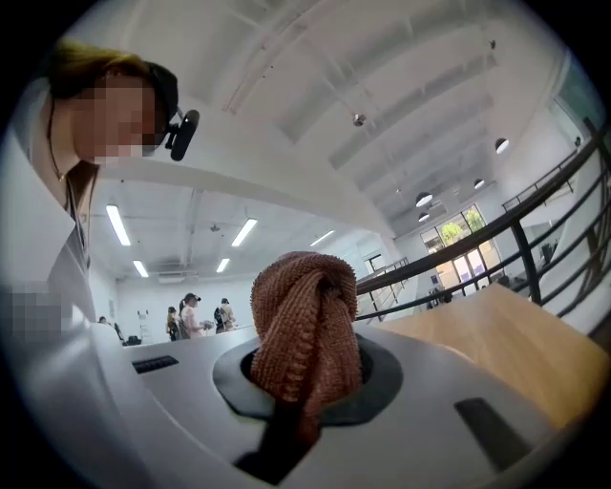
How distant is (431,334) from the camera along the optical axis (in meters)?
0.422

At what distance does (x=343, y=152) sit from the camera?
3123 millimetres

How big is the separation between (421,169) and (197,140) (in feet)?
19.556

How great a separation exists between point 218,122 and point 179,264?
18.856ft

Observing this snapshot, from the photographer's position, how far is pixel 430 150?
10.305 feet

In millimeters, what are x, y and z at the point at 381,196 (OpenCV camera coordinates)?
(2807, -1947, 5142)

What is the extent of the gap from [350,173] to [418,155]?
90.16 inches

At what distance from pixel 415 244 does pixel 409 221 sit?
126.5cm

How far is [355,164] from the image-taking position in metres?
3.481

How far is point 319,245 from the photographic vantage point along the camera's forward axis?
703.5cm

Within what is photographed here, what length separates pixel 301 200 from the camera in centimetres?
186.9

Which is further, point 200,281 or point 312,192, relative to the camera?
point 200,281

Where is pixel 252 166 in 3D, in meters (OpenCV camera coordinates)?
(-0.623, -0.872, 1.409)

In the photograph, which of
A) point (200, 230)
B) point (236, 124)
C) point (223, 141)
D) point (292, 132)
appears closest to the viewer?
point (223, 141)

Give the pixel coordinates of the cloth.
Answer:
[307, 320]

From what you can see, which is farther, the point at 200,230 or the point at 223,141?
the point at 200,230

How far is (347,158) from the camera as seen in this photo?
3.197m

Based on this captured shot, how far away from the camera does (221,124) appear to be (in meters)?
1.285
